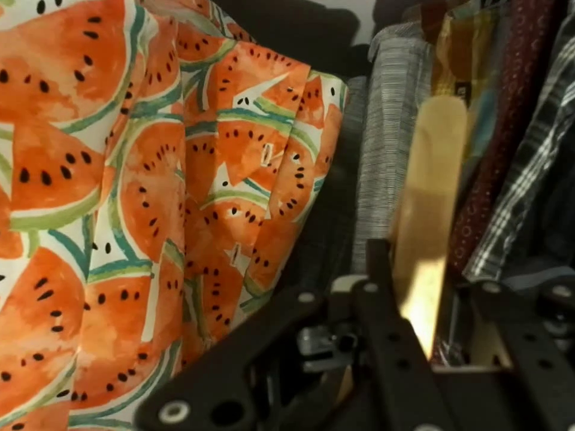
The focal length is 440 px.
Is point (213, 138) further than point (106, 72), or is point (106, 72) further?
point (213, 138)

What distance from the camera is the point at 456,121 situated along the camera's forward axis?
0.129 meters

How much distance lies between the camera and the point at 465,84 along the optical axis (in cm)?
29.8

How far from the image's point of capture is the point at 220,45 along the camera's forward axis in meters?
0.402

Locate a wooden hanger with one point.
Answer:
[435, 155]

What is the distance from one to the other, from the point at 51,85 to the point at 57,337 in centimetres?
13.7

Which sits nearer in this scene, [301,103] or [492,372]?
[492,372]

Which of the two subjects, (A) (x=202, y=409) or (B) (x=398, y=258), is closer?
(A) (x=202, y=409)

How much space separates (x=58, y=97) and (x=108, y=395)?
179 millimetres

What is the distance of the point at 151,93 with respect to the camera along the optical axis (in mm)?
295

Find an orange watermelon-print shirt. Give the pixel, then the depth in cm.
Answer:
(114, 179), 26.9 cm

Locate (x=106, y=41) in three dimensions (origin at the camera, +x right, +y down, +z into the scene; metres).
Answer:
(-0.096, -0.094, 0.245)

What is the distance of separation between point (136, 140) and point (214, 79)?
0.141m

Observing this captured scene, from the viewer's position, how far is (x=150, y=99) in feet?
0.973

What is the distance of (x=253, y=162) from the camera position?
39.9cm

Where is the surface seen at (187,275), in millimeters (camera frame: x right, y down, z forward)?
(-90, 54, 404)

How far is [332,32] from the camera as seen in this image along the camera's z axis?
545mm

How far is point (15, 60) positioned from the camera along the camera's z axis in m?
0.223

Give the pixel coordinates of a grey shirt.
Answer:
[393,119]

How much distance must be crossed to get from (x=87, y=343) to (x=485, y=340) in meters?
0.238
